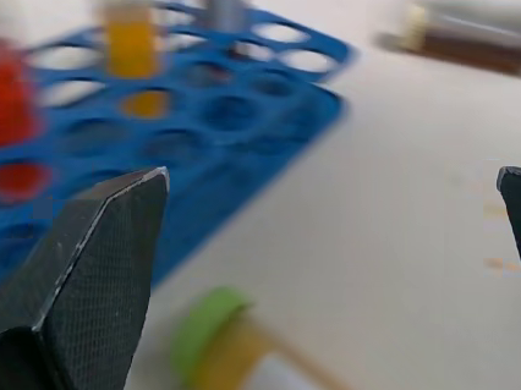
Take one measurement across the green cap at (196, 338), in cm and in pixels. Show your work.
Physical size ≈ 3.4 cm
Opposite edges: (173, 370), (234, 288)
Size in the image = √((234 - 173)² + (370 - 288)²) = 102 px
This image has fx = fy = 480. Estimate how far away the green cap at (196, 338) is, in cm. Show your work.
Depth = focal length · physical size / size in the image = 480 · 3.4 / 102 = 16.0 cm
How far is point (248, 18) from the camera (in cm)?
30.1
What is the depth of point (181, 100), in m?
0.23
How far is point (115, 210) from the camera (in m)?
0.07
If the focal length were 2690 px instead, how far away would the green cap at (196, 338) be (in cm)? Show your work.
Depth = focal length · physical size / size in the image = 2690 · 3.4 / 102 = 89.7 cm
